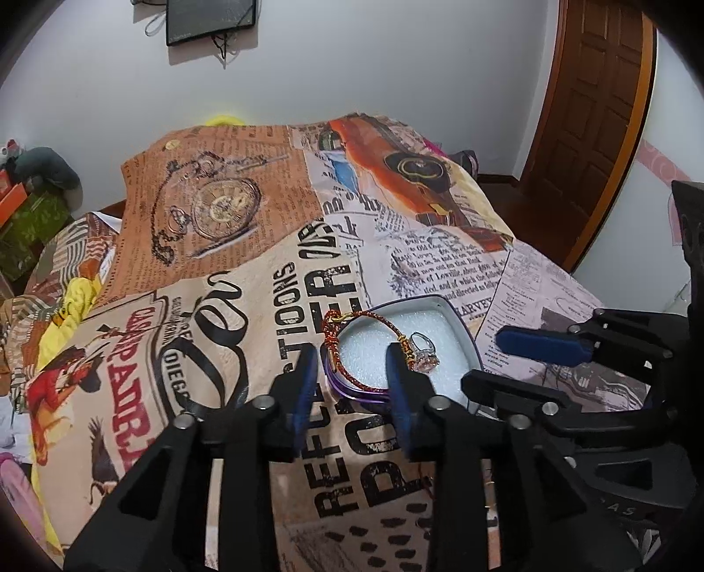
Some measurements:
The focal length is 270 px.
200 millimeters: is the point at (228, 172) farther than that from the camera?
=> Yes
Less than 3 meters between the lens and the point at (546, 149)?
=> Yes
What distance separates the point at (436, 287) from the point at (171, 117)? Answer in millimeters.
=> Best guess: 1368 millimeters.
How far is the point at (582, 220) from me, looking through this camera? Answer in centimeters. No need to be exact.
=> It's roughly 131 centimeters from the lens.
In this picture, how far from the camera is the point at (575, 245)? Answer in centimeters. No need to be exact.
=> The camera is 91 centimeters from the point at (575, 245).
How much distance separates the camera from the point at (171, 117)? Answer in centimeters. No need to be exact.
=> Somewhere near 87 centimeters.
